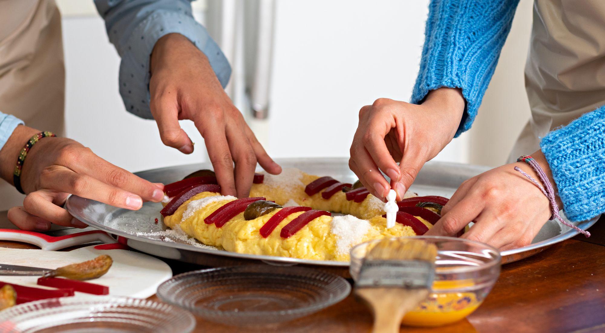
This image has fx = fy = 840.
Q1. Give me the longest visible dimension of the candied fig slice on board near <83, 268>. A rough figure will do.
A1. 6 cm

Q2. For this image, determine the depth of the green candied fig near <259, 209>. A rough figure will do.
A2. 81 cm

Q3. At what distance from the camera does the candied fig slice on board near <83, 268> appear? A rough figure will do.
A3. 67 cm

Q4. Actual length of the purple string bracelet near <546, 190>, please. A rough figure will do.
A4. 9 cm

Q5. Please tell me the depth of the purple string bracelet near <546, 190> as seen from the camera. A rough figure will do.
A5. 73 cm

